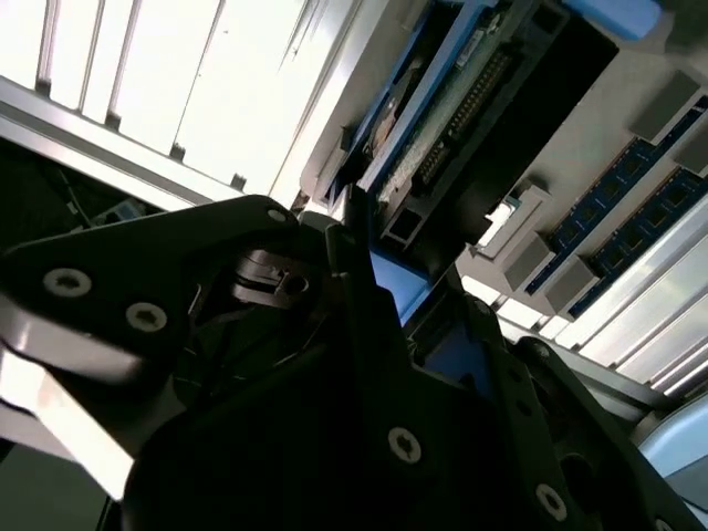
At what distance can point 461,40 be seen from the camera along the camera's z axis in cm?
12.8

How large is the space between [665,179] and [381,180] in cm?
20.6

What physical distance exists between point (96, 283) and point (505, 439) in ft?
0.241

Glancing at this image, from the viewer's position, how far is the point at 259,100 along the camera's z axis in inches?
9.78

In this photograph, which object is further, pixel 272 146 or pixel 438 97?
pixel 272 146

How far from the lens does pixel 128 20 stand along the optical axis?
22.9 centimetres

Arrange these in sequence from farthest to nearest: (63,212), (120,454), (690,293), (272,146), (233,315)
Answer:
1. (63,212)
2. (690,293)
3. (272,146)
4. (233,315)
5. (120,454)

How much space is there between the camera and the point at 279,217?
4.35 inches

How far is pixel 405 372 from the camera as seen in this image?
8.1 cm

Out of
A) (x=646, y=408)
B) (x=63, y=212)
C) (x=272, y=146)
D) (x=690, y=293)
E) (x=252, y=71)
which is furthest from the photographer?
(x=63, y=212)

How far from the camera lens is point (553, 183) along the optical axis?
0.262 meters

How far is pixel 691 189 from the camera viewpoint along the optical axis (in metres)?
0.241

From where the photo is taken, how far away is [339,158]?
23.9cm

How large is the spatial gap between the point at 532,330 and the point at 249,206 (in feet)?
0.937

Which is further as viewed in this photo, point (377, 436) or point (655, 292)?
point (655, 292)

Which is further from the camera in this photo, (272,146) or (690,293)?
(690,293)

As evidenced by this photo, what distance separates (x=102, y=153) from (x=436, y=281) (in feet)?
0.772

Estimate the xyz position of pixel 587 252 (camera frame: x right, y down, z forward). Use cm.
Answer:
(15.5, -0.7, 28.6)

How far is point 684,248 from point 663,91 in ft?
0.383

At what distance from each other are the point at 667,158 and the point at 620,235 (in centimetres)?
5.0

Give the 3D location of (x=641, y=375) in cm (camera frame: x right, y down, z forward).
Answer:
(23.4, 9.1, 35.2)

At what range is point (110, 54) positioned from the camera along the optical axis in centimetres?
23.8

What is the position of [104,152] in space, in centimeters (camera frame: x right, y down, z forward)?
(-15.3, -6.9, 26.7)
